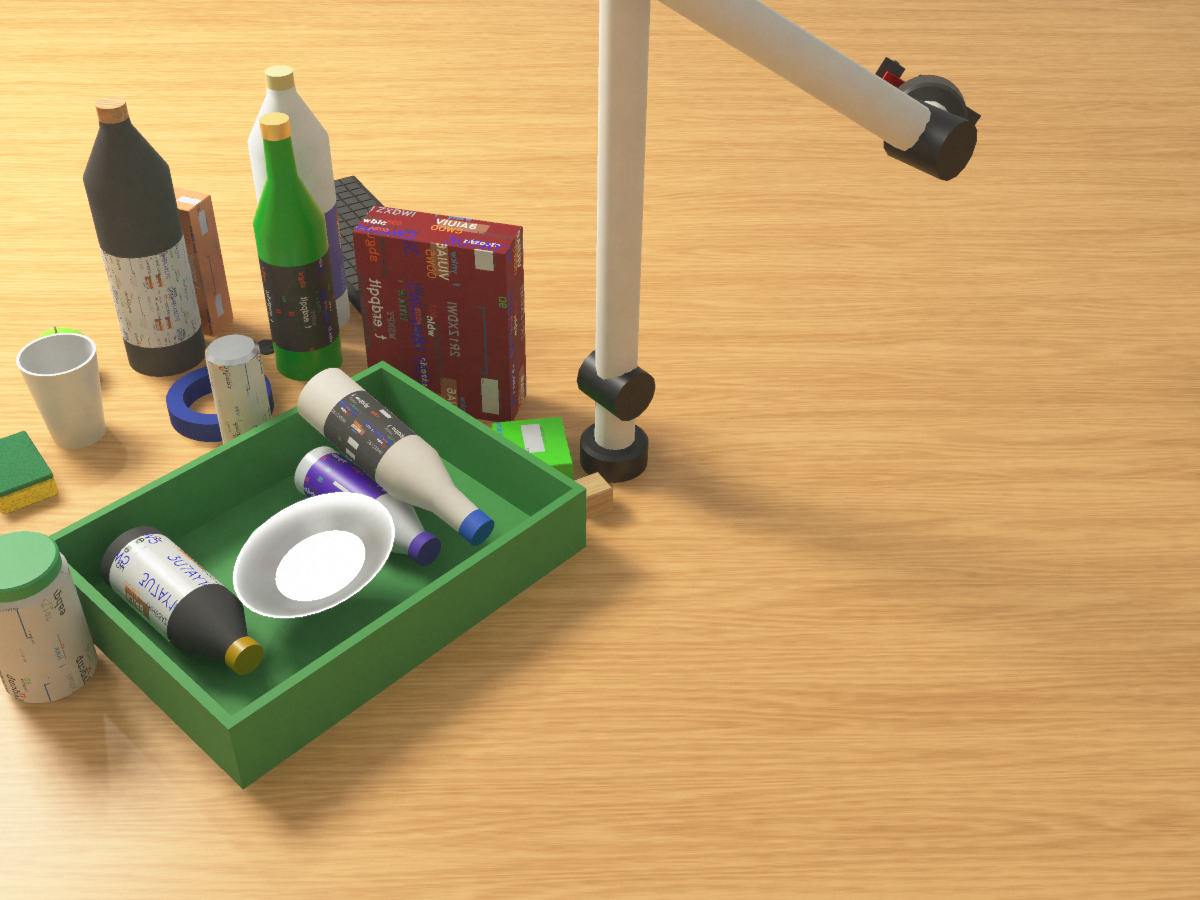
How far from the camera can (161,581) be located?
1.16 meters

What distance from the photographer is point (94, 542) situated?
1.22 metres

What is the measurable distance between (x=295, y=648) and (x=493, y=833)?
0.878ft

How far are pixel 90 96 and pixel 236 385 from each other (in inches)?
40.06

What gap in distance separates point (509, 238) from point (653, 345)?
0.30 meters

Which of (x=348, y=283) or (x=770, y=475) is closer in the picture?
(x=770, y=475)

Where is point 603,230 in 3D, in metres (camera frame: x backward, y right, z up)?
(-1.209, 0.003, 0.200)

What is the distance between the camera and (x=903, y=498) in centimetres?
136.3

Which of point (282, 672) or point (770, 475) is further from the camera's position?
point (770, 475)

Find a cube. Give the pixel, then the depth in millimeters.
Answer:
(597, 495), 1315 millimeters

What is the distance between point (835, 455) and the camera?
1.42 metres

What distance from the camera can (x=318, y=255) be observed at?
4.667 ft

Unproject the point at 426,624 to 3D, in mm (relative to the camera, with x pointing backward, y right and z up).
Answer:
(-1156, -151, -152)

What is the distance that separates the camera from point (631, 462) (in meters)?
1.36

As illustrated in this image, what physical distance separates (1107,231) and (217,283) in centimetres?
117.1

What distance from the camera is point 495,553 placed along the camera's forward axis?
1186 millimetres

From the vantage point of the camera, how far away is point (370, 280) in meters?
1.38

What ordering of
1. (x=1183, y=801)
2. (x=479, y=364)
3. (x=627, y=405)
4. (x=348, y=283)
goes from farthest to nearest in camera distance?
(x=348, y=283)
(x=479, y=364)
(x=627, y=405)
(x=1183, y=801)
